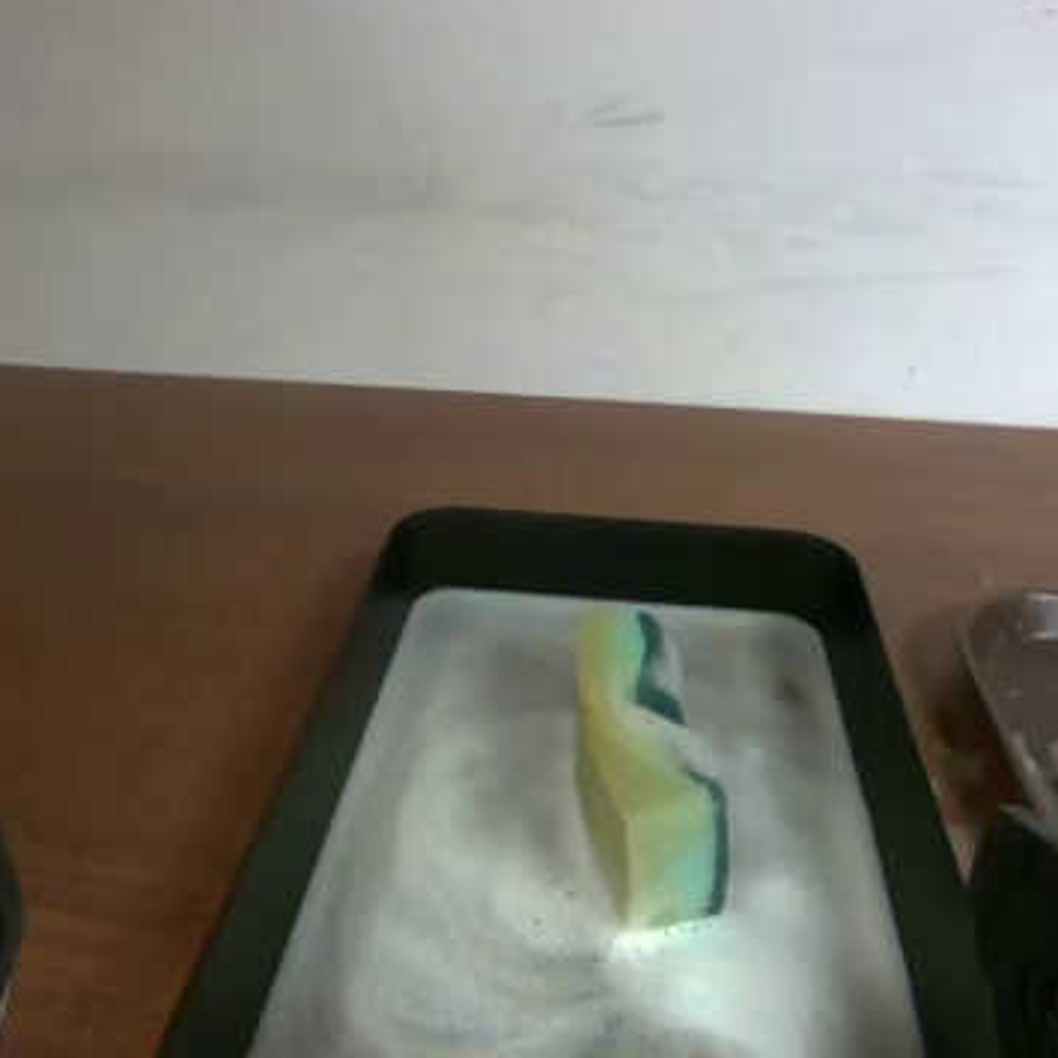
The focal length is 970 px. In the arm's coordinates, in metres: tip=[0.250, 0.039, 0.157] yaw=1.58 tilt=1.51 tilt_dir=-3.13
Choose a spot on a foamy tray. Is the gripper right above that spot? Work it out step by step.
Foamy tray: pixel (415, 937)
Going straight down, the gripper lands: below the image
Gap right in the image ≈ -0.022 m
Gap up in the image ≈ 0.114 m
Image right, in the arm's axes = (cos(yaw), sin(yaw)) = (cos(1.58), sin(1.58)) = (-0.009, 1.000)
Image up, in the arm's axes = (-sin(yaw), cos(yaw)) = (-1.000, -0.009)
Move = gap right × image right + gap up × image up = -0.022 × (-0.009, 1.000) + 0.114 × (-1.000, -0.009) = (-0.114, -0.023) m
New position = tip + move = (0.250, 0.039) + (-0.114, -0.023) = (0.136, 0.016) m
Length of the move = √((-0.114)² + (-0.023)²) = 0.116 m
Lined up (within 0.02 m)? 0.116 ≥ 0.02, so no
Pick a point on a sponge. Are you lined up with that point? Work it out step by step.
Sponge: pixel (654, 800)
Going straight down, the gripper lands: below the image
Gap right in the image ≈ 0.043 m
Gap up in the image ≈ 0.122 m
Image right, in the arm's axes = (cos(yaw), sin(yaw)) = (cos(1.58), sin(1.58)) = (-0.009, 1.000)
Image up, in the arm's axes = (-sin(yaw), cos(yaw)) = (-1.000, -0.009)
Move = gap right × image right + gap up × image up = 0.043 × (-0.009, 1.000) + 0.122 × (-1.000, -0.009) = (-0.122, 0.042) m
New position = tip + move = (0.250, 0.039) + (-0.122, 0.042) = (0.128, 0.081) m
Length of the move = √((-0.122)² + 0.042²) = 0.129 m
Lined up (within 0.02 m)? 0.129 ≥ 0.02, so no
